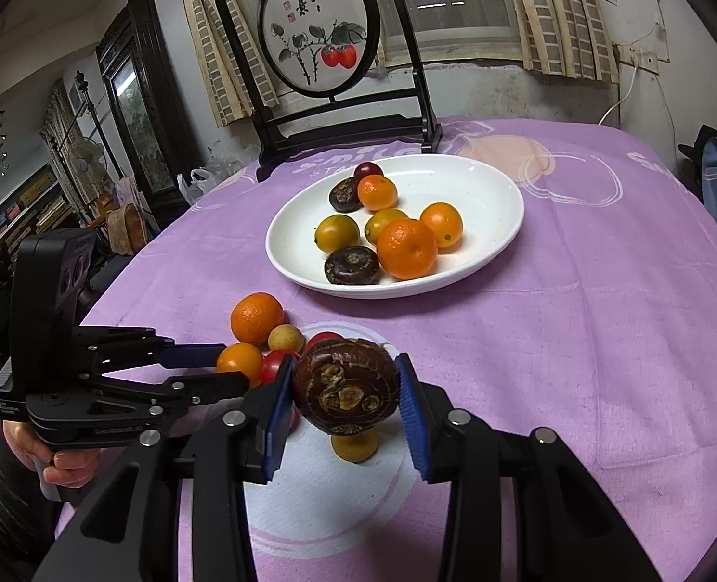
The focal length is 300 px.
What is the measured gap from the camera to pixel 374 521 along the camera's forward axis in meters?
0.12

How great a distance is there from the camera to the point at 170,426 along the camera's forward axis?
0.390 ft

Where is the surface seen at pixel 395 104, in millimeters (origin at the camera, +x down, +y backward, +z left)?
(-714, -966, -148)

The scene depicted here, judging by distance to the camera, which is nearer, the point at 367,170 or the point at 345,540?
the point at 345,540

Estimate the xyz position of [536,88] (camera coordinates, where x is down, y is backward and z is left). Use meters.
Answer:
(-0.703, -0.713, -0.631)

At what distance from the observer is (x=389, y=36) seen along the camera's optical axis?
2.577ft

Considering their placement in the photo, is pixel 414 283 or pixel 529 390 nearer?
pixel 529 390

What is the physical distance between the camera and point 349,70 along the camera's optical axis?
39.6 cm

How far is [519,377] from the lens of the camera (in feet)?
0.51

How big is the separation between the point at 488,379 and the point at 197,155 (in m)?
1.77

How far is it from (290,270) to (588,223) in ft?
0.96

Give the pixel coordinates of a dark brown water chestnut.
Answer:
(346,385)

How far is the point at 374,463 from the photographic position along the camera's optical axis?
144 millimetres

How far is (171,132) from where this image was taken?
1.17 metres

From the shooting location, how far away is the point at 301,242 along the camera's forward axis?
0.31m

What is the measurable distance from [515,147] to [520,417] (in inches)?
15.44

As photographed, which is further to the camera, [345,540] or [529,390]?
[529,390]

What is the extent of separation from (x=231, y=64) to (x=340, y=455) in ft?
4.55
